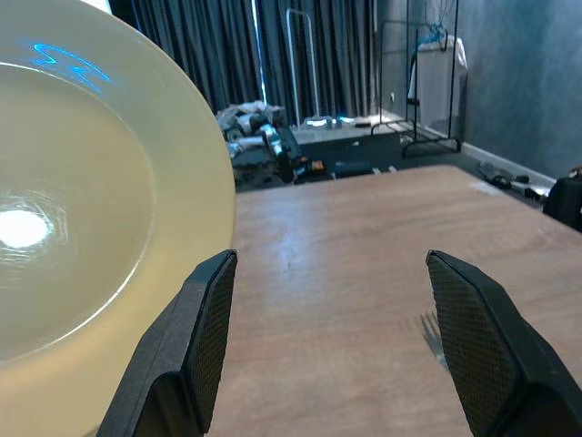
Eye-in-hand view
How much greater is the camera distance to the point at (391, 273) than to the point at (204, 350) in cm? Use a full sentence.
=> The additional distance from the camera to the point at (391, 273), beyond the point at (204, 350), is 32.0 cm.
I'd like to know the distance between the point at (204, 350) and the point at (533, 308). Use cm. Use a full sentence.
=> Measured in 3D, the distance from the point at (204, 350) to the point at (533, 308) is 34.6 cm.
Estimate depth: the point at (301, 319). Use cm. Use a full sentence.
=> The point at (301, 319) is at a depth of 34.1 cm.
